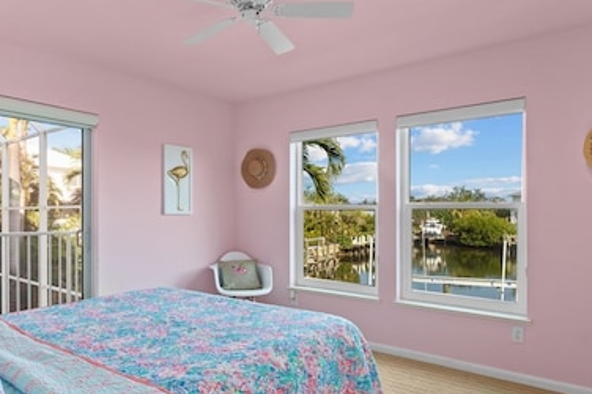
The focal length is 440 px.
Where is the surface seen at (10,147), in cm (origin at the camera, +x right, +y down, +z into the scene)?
(-241, -42, 343)

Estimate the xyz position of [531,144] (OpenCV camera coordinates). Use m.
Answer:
(1.72, -0.38, 3.65)

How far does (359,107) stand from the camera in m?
4.36

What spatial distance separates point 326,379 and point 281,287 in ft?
9.23

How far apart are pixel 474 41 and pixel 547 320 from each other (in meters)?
2.14

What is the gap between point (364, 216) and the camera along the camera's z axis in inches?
176

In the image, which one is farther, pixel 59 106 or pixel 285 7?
pixel 59 106

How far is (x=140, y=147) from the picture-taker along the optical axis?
4.07m

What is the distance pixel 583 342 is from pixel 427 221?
1.38 metres

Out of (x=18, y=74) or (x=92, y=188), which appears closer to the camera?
(x=18, y=74)

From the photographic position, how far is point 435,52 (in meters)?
3.81

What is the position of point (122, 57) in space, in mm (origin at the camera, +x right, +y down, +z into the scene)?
(-1442, -1148, 3525)

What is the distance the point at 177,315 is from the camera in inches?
92.8

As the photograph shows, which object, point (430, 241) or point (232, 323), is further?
point (430, 241)

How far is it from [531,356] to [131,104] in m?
3.89

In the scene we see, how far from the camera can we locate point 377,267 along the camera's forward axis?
14.1 ft

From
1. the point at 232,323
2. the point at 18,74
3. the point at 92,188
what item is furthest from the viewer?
the point at 92,188

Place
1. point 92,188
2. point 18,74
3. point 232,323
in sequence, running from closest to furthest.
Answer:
point 232,323 < point 18,74 < point 92,188

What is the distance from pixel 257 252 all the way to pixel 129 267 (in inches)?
60.7

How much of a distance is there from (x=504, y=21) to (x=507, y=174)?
3.88ft

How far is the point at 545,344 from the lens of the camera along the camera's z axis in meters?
3.52

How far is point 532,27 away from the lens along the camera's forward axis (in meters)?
3.43

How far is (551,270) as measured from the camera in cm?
355
